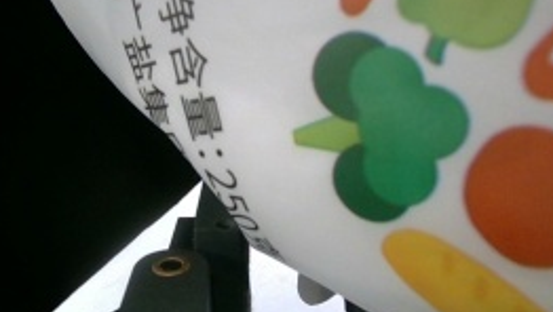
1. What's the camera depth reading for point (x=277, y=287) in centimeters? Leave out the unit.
25.9
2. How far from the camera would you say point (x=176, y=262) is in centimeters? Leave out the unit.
7.9
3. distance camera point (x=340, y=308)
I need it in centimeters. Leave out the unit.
22.6
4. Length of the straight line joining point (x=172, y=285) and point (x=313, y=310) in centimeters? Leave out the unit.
17.5
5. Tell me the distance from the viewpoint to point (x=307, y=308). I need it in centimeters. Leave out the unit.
23.6
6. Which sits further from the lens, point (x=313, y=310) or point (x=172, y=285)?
point (x=313, y=310)
